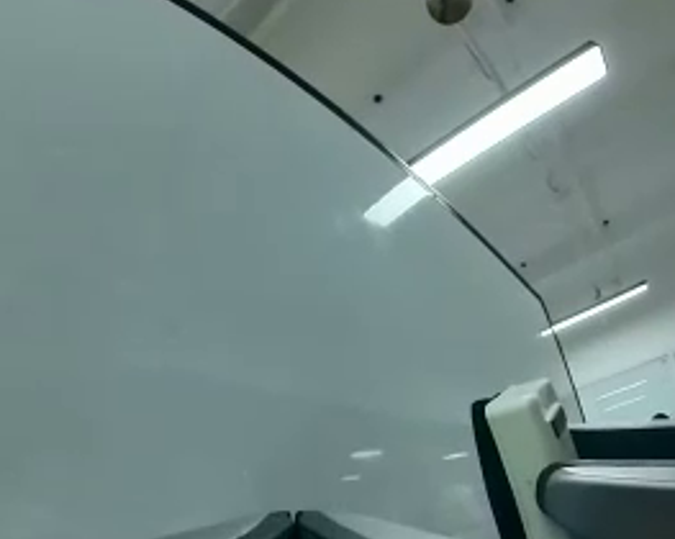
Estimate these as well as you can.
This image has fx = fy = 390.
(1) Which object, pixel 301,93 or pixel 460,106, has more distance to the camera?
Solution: pixel 460,106
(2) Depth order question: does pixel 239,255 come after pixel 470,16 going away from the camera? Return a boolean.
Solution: false
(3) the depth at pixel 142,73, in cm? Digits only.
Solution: 25.9
